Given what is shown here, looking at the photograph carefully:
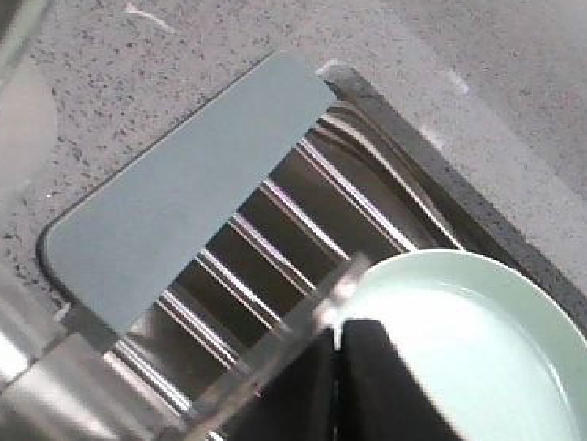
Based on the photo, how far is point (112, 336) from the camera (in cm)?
23.4

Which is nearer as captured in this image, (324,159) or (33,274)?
(33,274)

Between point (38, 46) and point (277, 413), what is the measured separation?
240 millimetres

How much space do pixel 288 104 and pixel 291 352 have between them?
272 mm

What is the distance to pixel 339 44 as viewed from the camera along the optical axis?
44.9 cm

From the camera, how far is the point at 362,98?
0.430 metres

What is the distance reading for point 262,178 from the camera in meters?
0.322

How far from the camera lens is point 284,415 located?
0.287 ft

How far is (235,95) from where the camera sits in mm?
344

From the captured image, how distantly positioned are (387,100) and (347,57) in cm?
3.5

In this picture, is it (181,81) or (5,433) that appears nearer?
(5,433)

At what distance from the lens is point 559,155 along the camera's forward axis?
1.771 feet

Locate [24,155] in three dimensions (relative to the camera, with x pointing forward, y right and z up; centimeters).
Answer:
(12.5, -4.3, 1.0)

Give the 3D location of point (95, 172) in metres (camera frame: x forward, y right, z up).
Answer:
(0.271, -0.069, 0.017)

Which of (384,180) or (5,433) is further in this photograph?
(384,180)

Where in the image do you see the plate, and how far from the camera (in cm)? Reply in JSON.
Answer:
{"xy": [498, 385], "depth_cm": 38.3}

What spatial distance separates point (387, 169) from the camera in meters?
0.424

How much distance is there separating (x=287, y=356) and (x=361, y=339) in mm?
11
